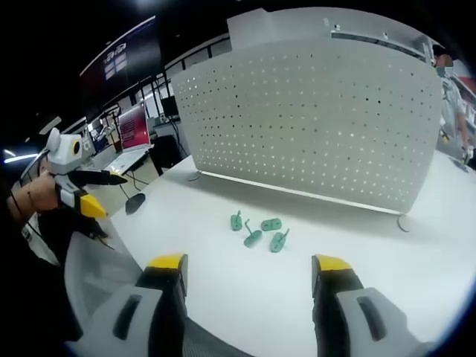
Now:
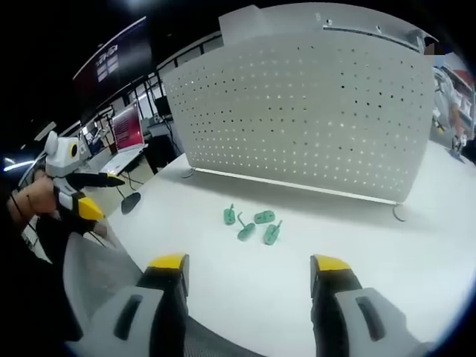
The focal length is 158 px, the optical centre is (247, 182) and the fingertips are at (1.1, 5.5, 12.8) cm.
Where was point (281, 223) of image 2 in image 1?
[288, 232]
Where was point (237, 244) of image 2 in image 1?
[243, 250]
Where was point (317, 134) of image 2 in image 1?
[327, 143]
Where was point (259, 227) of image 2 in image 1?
[265, 234]
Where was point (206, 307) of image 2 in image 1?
[208, 308]
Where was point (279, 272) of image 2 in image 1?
[284, 279]
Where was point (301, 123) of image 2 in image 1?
[311, 131]
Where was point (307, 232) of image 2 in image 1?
[313, 241]
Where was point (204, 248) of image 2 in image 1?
[208, 252]
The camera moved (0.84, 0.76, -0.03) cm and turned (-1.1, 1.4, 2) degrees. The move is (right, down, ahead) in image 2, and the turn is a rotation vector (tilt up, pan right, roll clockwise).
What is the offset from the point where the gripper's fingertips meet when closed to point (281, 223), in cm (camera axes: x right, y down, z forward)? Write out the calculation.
Same point in image 1: (288, 232)
Lens distortion: small
Without the rotation = (288, 232) rotated by (1.1, -1.4, -2) degrees = (285, 227)
Shift in x = 285 - 281 = 4 px, too small to triangulate
Depth ~ 32.2 cm
Right of the camera ~ 7.2 cm
Down from the camera ~ 8.6 cm
From the fingertips = (right, down, depth) - fingertips = (7.2, 8.6, 32.2) - (1.1, 5.5, 12.8) = (6.1, 3.1, 19.4) cm
Between the fingers? no
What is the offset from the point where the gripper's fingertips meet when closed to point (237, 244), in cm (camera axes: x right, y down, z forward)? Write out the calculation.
Same point in image 1: (243, 250)
Lens distortion: small
Without the rotation = (243, 250) rotated by (1.1, -1.4, -2) degrees = (241, 247)
Shift in x = 241 - 237 = 4 px, too small to triangulate
Depth ~ 29.9 cm
Right of the camera ~ -2.0 cm
Down from the camera ~ 12.3 cm
From the fingertips = (right, down, depth) - fingertips = (-2.0, 12.3, 29.9) - (1.1, 5.5, 12.8) = (-3.1, 6.8, 17.1) cm
Between the fingers? no
